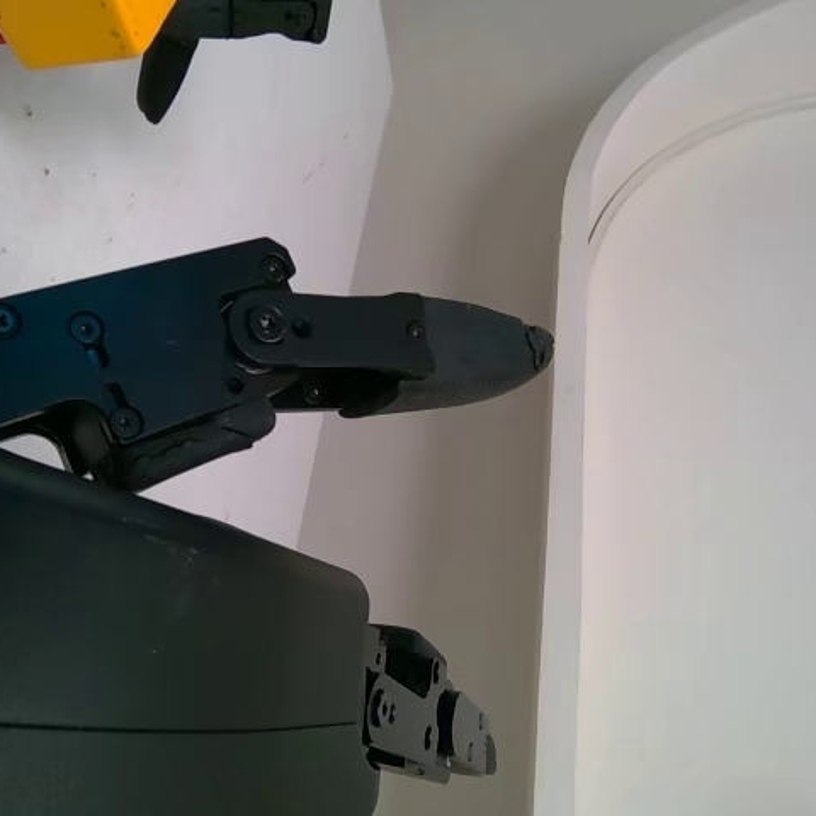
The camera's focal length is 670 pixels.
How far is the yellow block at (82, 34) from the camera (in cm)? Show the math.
Physical size ≈ 4.6 cm
Opposite edges: (4, 34), (155, 34)
Size in the image = 155 − 4 = 151 px
Distance from the camera = focal length × physical size ÷ size in the image = 670 × 4.6 ÷ 151 = 20.4 cm
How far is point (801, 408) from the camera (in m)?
0.646
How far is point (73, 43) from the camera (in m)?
0.200
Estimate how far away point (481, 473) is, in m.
0.672
